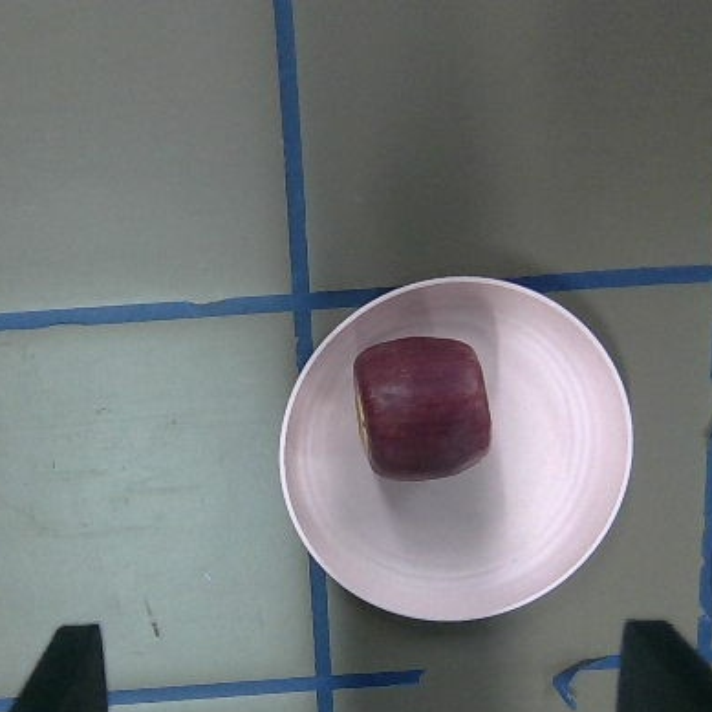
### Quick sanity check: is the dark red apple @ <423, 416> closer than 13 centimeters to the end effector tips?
no

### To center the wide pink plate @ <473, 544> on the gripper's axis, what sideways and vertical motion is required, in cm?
8.5 centimeters to the right, then 9.7 centimeters down.

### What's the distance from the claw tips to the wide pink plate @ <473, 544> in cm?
About 36.4 centimeters.

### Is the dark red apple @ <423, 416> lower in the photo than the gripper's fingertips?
No.

